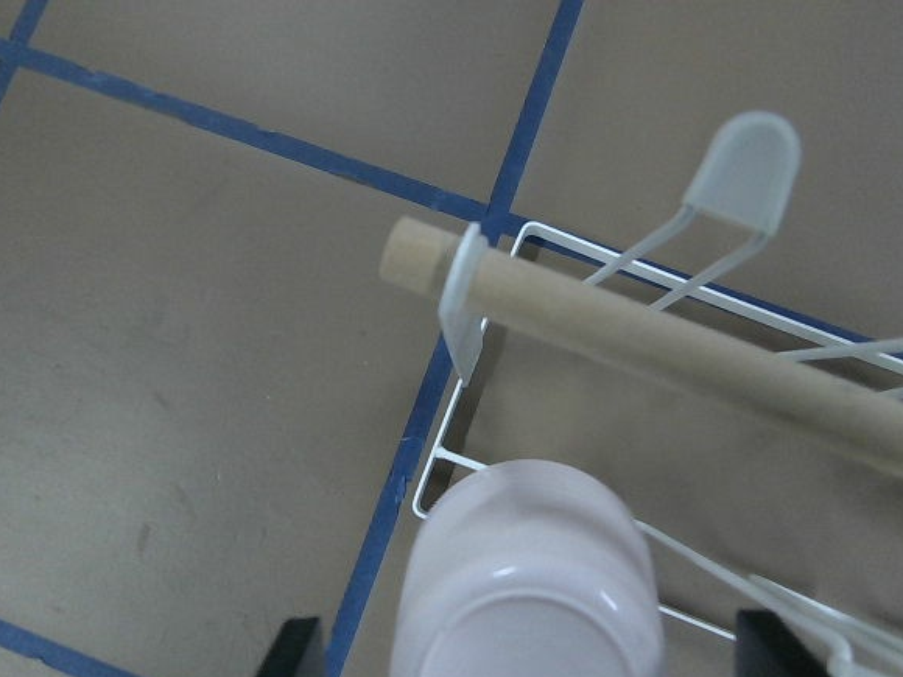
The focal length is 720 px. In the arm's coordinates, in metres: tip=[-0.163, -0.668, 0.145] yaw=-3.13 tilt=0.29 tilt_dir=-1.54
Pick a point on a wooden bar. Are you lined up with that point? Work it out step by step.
Wooden bar: pixel (671, 349)
Spot straight below the gripper: (525, 634)
Gap right in the picture ≈ 0.028 m
Gap up in the picture ≈ 0.057 m
Picture right, in the arm's axes = (cos(yaw), sin(yaw)) = (cos(-3.13), sin(-3.13)) = (-1.000, -0.012)
Picture up, in the arm's axes = (-sin(yaw), cos(yaw)) = (0.012, -1.000)
Move = gap right × picture right + gap up × picture up = 0.028 × (-1.000, -0.012) + 0.057 × (0.012, -1.000) = (-0.027, -0.057) m
Goal = tip + move = (-0.163, -0.668) + (-0.027, -0.057) = (-0.190, -0.725) m
Length of the move = √((-0.027)² + (-0.057)²) = 0.063 m
Lined up (within 0.02 m)? 0.063 ≥ 0.02, so no
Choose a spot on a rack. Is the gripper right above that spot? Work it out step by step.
Rack: pixel (741, 171)
Spot straight below the gripper: (525, 634)
Gap right in the picture ≈ 0.049 m
Gap up in the picture ≈ 0.097 m
Picture right, in the arm's axes = (cos(yaw), sin(yaw)) = (cos(-3.13), sin(-3.13)) = (-1.000, -0.012)
Picture up, in the arm's axes = (-sin(yaw), cos(yaw)) = (0.012, -1.000)
Move = gap right × picture right + gap up × picture up = 0.049 × (-1.000, -0.012) + 0.097 × (0.012, -1.000) = (-0.048, -0.098) m
Goal = tip + move = (-0.163, -0.668) + (-0.048, -0.098) = (-0.211, -0.766) m
Length of the move = √((-0.048)² + (-0.098)²) = 0.109 m
Lined up (within 0.02 m)? 0.109 ≥ 0.02, so no
